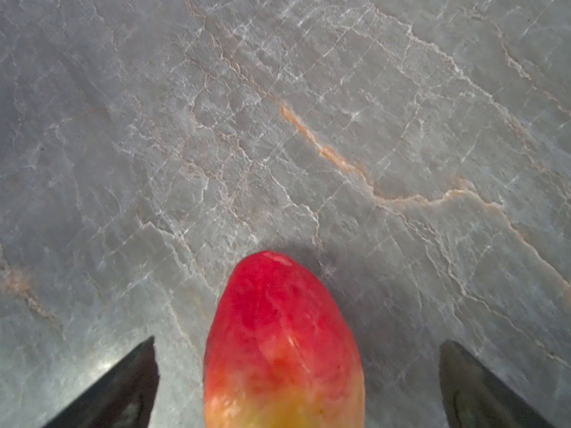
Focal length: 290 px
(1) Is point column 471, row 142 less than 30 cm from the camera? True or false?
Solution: True
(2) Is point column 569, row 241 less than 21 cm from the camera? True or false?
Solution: True
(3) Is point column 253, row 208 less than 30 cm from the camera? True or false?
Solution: True
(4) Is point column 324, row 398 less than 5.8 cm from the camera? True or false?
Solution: False
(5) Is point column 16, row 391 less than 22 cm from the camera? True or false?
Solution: True
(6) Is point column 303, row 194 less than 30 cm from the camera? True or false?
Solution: True
